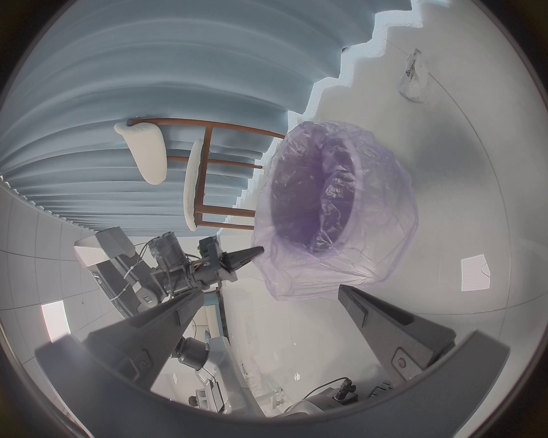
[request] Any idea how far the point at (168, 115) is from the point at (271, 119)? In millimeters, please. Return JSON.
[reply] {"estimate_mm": 450}
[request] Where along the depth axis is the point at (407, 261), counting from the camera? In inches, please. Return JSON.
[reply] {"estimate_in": 9.9}
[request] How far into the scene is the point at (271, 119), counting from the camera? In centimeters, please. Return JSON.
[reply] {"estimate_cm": 61.6}
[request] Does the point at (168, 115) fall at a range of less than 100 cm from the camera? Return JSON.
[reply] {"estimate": true}
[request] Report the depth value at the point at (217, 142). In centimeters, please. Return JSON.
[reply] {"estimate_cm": 72.3}
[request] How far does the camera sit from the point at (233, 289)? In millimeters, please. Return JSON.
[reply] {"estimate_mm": 2019}
